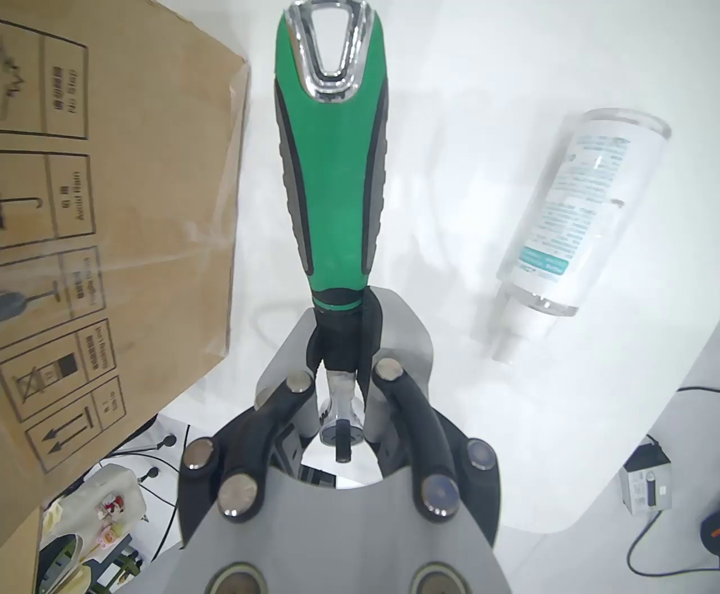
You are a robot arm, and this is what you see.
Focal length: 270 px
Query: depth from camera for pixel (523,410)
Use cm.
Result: approximately 20.4 centimetres
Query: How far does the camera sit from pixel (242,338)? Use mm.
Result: approximately 256 millimetres
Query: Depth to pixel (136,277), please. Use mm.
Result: approximately 143 millimetres
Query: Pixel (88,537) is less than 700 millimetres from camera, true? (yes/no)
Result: no
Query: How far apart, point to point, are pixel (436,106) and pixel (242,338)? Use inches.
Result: approximately 9.4 inches
